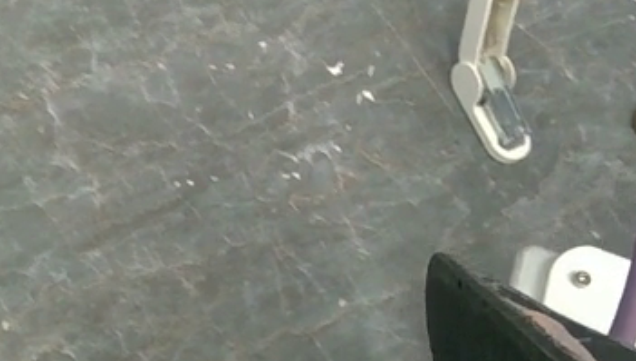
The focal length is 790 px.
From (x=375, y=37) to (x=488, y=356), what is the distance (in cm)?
39.3

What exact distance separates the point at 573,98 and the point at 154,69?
0.881 ft

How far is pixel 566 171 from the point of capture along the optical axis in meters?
0.50

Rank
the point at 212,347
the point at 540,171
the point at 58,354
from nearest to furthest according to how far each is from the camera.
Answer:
the point at 58,354 < the point at 212,347 < the point at 540,171

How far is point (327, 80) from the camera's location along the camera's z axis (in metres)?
0.47

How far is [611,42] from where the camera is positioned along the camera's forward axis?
0.55 meters

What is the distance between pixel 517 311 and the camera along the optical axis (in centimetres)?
11.6

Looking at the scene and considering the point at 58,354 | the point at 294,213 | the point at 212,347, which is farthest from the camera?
the point at 294,213

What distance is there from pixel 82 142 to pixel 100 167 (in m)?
0.02

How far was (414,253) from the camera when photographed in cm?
44.9

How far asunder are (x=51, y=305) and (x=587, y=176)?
32.9 centimetres

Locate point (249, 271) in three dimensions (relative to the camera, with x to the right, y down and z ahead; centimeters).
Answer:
(-3.8, 4.8, 41.4)

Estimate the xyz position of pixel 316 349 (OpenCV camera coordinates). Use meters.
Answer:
(-0.002, 0.087, 0.411)

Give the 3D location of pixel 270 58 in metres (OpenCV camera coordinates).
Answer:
(-0.029, -0.072, 0.465)

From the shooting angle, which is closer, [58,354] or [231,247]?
[58,354]

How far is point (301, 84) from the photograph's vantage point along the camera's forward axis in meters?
0.47

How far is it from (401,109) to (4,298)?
0.828 feet

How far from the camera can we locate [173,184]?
0.42 m

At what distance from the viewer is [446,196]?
1.539 ft

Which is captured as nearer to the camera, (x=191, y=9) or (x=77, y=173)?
(x=77, y=173)

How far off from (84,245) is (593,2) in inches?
15.07

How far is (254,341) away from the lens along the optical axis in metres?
0.40
